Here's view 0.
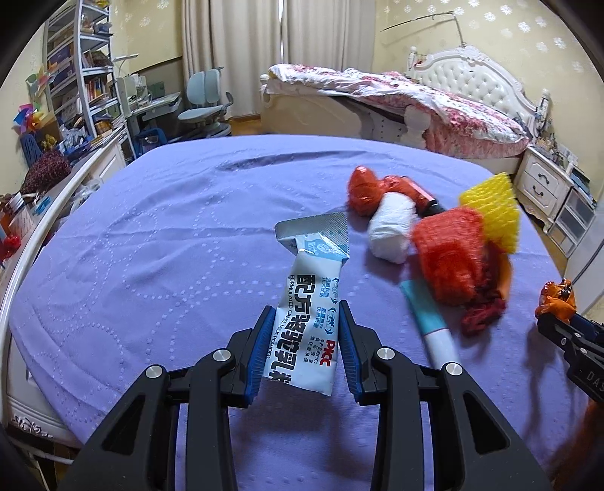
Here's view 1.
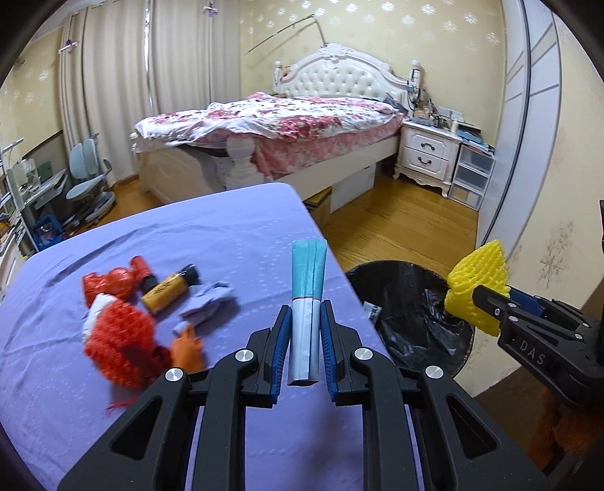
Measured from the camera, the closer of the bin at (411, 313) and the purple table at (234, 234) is the purple table.
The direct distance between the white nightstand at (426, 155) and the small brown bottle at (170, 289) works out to 2.030 metres.
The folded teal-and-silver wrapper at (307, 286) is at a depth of 0.127 metres.
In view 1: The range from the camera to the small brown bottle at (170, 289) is 0.205 metres.
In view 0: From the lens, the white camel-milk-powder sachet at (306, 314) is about 0.104 metres away.
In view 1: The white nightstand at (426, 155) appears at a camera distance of 1.620 metres.
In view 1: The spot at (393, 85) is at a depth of 1.707 metres.
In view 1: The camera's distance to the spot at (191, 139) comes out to 0.779 metres.
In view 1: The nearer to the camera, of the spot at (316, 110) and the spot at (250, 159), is the spot at (250, 159).
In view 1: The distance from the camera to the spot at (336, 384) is 0.067 metres.
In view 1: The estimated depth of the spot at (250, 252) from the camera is 0.270 metres.
